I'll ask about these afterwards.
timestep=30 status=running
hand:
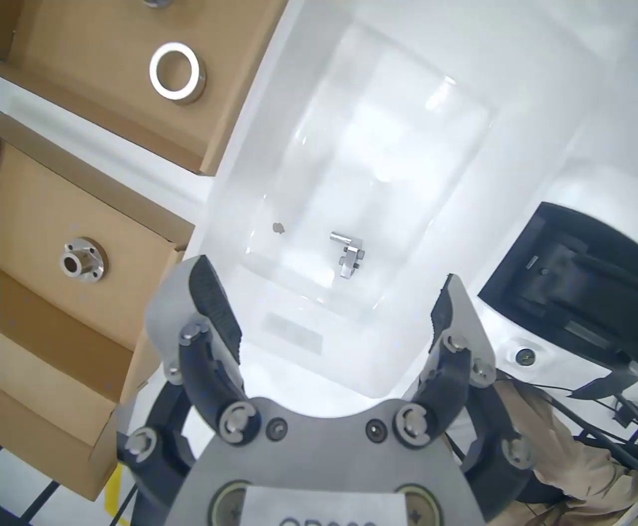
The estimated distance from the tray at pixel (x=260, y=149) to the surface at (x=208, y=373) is 0.18 m.
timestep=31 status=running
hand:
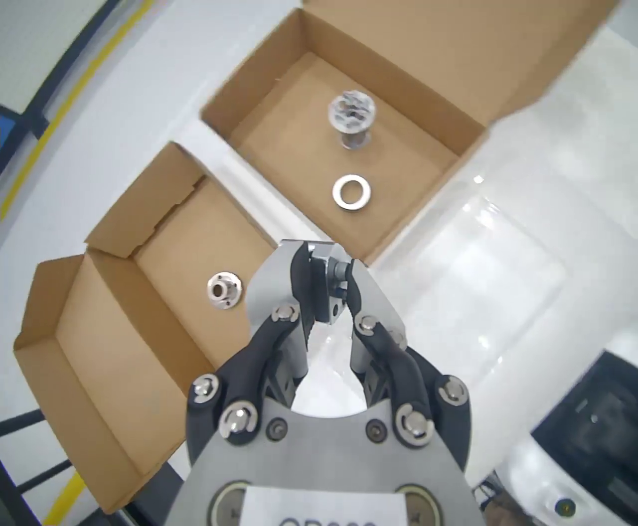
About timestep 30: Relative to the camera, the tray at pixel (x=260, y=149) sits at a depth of 0.19 m.
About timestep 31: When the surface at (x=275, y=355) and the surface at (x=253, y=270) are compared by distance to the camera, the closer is the surface at (x=275, y=355).
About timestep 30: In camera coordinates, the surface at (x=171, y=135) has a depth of 0.23 m.
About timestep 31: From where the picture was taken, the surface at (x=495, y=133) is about 0.31 m away.
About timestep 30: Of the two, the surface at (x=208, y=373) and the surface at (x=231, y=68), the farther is the surface at (x=231, y=68).
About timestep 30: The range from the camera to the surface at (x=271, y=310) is 0.29 m.
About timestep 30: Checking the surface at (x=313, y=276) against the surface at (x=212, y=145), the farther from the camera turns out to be the surface at (x=313, y=276).
